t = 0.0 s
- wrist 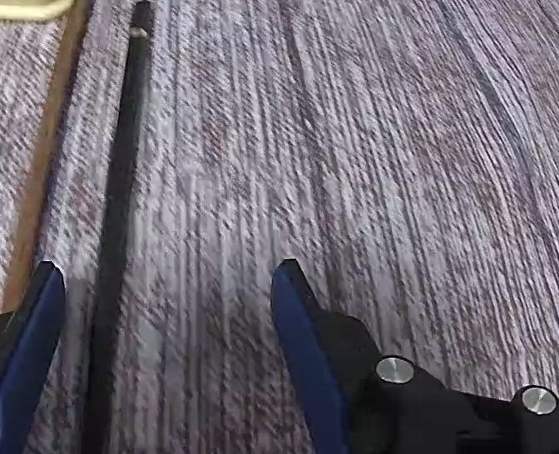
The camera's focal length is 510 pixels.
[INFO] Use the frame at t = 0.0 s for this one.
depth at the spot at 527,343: 14.6cm
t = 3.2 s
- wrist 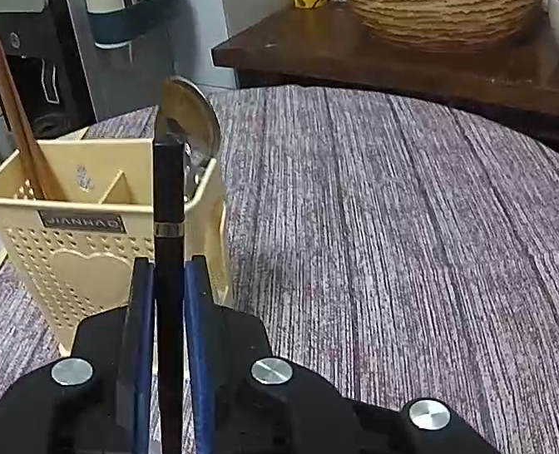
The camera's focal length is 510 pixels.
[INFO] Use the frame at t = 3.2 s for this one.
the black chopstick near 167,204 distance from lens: 10.5cm
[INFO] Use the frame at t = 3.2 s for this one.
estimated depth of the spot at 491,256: 41.3cm
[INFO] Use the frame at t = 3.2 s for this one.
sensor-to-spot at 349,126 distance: 60.4cm
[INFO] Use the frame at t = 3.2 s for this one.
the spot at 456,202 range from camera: 47.4cm
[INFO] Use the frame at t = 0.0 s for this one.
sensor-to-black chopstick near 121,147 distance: 15.4cm
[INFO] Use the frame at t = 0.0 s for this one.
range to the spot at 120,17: 18.3cm
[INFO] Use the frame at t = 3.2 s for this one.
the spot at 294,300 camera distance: 39.7cm
